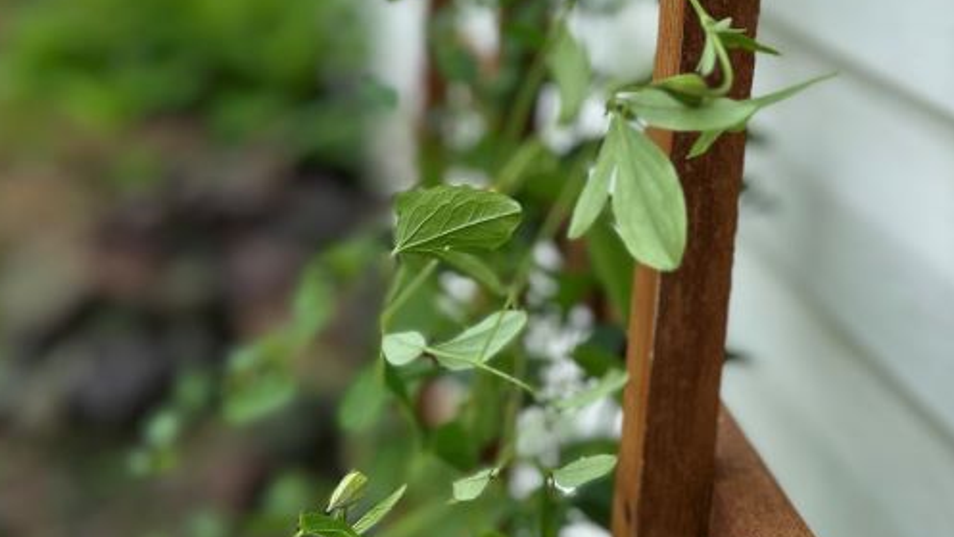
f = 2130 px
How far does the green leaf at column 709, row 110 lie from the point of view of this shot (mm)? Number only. 500
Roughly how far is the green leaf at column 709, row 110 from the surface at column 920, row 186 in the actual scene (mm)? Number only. 197
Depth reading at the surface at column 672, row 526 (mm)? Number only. 587
